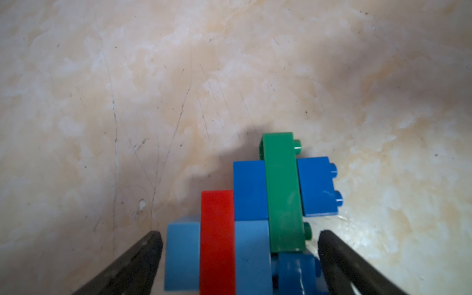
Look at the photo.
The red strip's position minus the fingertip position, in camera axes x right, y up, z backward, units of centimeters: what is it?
(-1.2, 0.9, 0.2)
